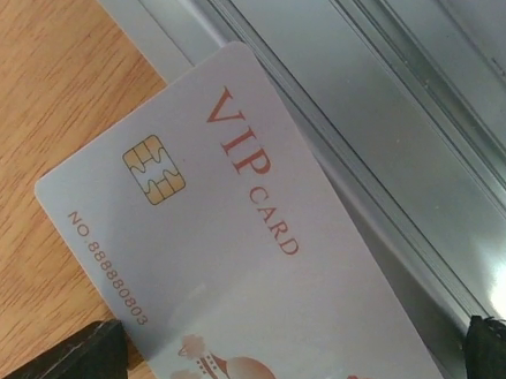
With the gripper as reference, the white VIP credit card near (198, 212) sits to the left.
